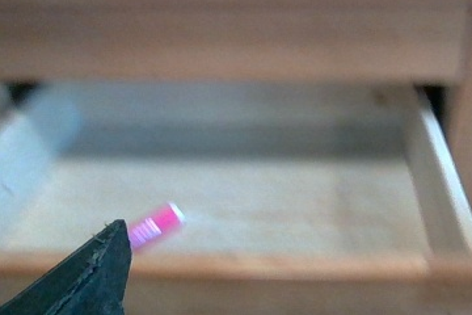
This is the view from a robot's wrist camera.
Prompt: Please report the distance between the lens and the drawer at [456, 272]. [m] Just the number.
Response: 0.241

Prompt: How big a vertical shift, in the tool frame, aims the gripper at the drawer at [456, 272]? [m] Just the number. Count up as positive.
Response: -0.114

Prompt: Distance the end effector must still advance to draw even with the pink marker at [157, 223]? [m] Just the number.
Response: 0.247

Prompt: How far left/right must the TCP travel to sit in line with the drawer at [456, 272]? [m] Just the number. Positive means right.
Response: 0.068

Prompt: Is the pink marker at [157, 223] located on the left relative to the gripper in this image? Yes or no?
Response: yes

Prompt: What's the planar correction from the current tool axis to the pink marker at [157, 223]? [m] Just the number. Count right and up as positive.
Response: -0.119, -0.218

